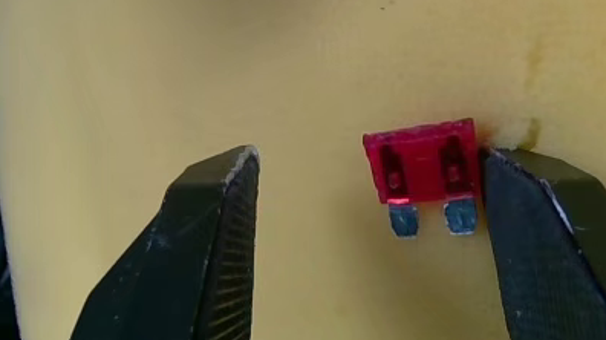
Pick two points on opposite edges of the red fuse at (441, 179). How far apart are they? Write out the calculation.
Real size ≈ 1.7 cm
Opposite edges: (377, 189), (477, 175)
Apparent size = √((477 − 377)² + (189 − 175)²) = 101 px
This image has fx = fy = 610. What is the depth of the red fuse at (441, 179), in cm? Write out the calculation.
Depth = focal length × real size ÷ apparent size = 610 × 1.7 ÷ 101 = 10.3 cm
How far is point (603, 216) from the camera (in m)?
0.071
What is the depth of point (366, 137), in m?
0.103
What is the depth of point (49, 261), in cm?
18.7
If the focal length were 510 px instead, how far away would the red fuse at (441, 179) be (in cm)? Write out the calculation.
Depth = focal length × real size ÷ apparent size = 510 × 1.7 ÷ 101 = 8.6 cm
